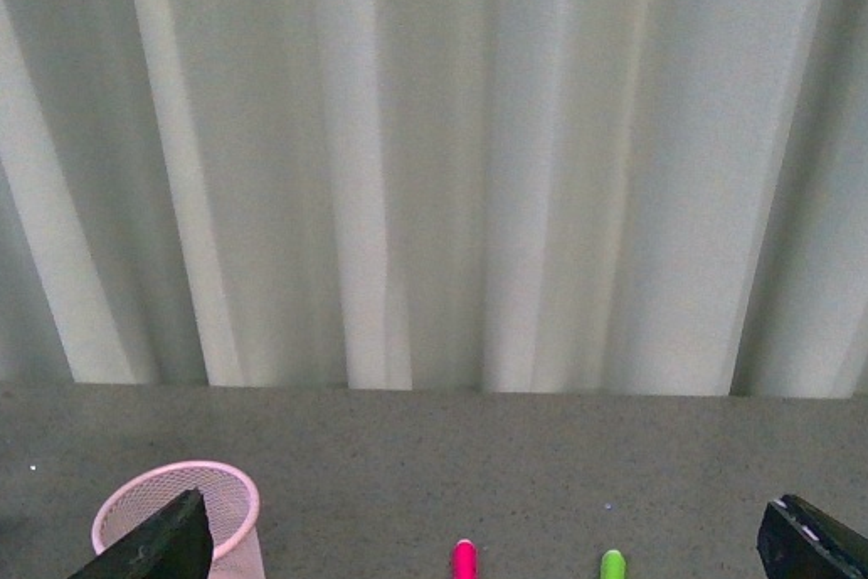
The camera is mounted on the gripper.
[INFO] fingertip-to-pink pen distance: 37.2 centimeters.
